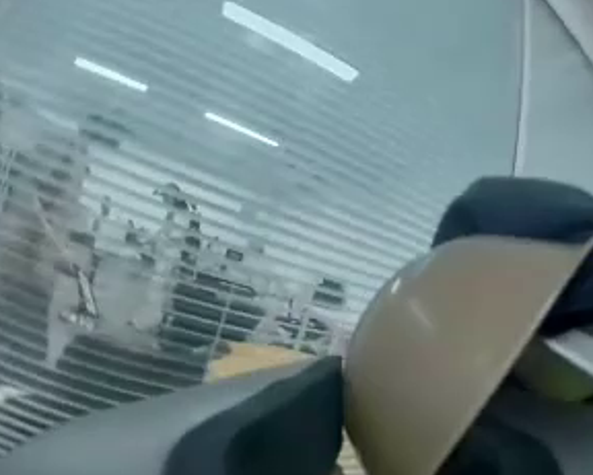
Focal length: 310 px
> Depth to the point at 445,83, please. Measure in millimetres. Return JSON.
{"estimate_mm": 542}
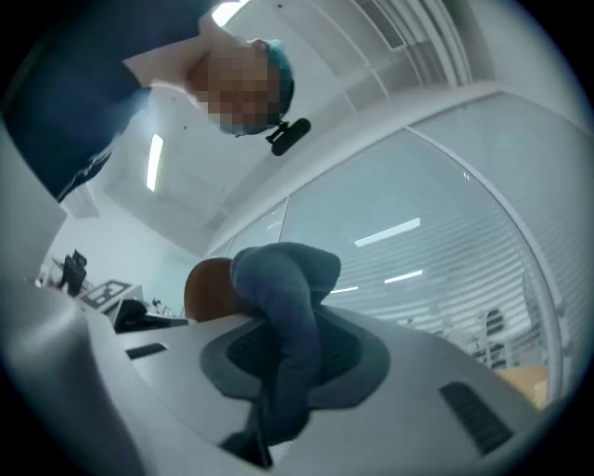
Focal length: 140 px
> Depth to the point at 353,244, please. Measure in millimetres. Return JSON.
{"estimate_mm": 540}
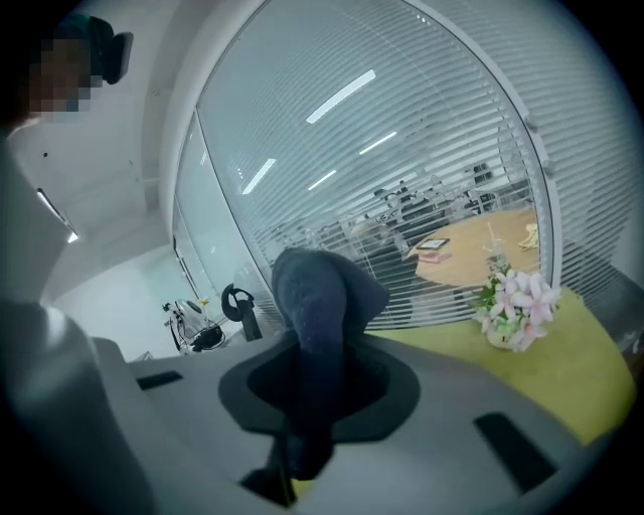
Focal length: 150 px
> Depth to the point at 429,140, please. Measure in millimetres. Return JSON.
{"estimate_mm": 245}
